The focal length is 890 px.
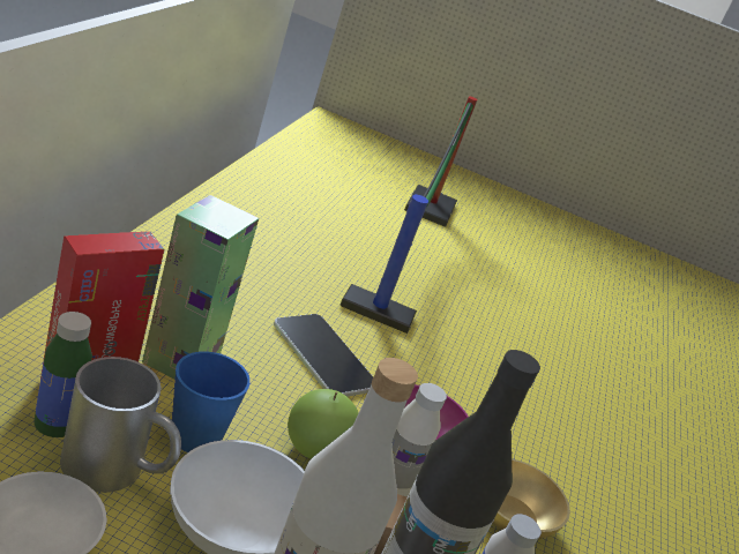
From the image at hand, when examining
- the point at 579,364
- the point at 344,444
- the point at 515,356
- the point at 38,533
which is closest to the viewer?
the point at 344,444

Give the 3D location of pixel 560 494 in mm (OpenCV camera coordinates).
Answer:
(218, 248, 1016)

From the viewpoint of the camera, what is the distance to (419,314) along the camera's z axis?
133.0cm

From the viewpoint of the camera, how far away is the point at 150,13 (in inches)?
51.94

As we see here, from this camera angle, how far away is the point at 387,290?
126.5cm

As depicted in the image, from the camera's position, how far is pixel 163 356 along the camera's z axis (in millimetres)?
1022

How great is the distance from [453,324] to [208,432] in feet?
1.691

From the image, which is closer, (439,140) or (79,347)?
(79,347)

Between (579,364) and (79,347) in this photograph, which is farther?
(579,364)

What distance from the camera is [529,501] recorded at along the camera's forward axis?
1032mm

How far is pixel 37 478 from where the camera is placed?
0.819 meters

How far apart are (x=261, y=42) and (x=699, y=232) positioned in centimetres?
97.5

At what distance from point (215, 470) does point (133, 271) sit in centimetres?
21.7

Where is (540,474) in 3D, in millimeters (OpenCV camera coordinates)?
(200, 230, 1036)

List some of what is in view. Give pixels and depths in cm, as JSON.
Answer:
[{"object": "mug", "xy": [111, 433], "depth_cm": 81.9}, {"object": "phone", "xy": [325, 353], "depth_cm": 115.3}, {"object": "bottle", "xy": [467, 471], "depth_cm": 73.1}]

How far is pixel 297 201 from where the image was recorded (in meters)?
1.525

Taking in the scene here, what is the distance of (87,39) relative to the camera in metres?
1.185

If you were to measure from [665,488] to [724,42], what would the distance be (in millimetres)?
924
